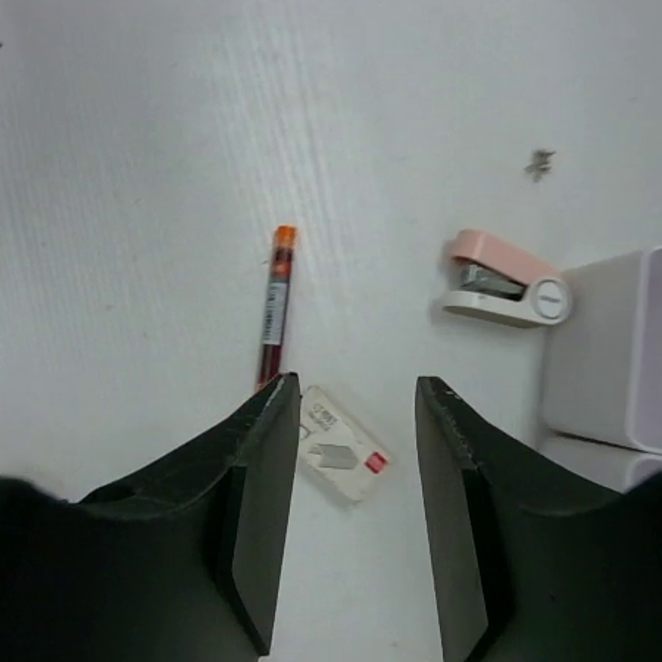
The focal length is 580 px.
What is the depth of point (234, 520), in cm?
7.9
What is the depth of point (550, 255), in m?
0.333
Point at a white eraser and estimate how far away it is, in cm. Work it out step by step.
Pixel: (339, 449)
Edge pixels: (312, 471), (356, 420)
Span in the image = √((356 − 312)² + (471 − 420)²) = 67 px
Actual span ≈ 3.1 cm
Depth = focal length × actual span / span in the image = 580 × 3.1 / 67 = 26.8 cm
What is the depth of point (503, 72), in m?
0.335
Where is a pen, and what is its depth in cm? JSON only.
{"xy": [283, 249], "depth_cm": 28.5}
